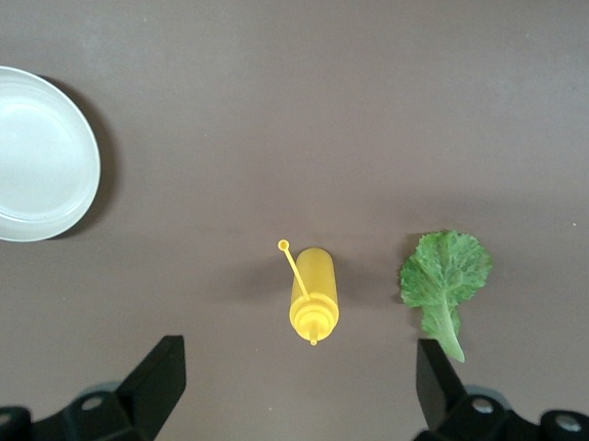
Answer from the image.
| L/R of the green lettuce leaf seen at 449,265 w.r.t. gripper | right |
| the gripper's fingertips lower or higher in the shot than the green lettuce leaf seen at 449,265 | lower |
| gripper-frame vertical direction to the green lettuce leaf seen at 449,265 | down |
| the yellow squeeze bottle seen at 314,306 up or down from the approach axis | down |
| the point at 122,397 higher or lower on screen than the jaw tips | lower |
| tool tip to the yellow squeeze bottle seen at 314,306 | 207 millimeters |
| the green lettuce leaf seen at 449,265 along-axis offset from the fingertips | 334 millimeters |
